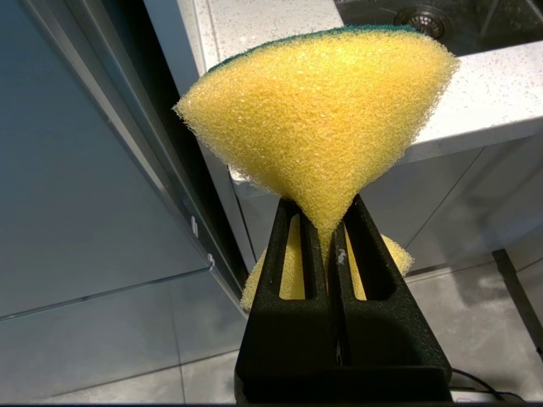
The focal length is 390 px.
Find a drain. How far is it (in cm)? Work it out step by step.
Location: (423, 18)
Opposite edges: (400, 10), (450, 29)
Span in pixels = sqrt((450 - 400)**2 + (29 - 10)**2) = 53 px
Real span ~ 11.0 cm
Depth = focal length * real span / span in pixels = 390 * 11.0 / 53 = 80.9 cm
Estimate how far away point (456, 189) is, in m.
0.561
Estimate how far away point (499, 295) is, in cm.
109.1
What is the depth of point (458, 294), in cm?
109.8
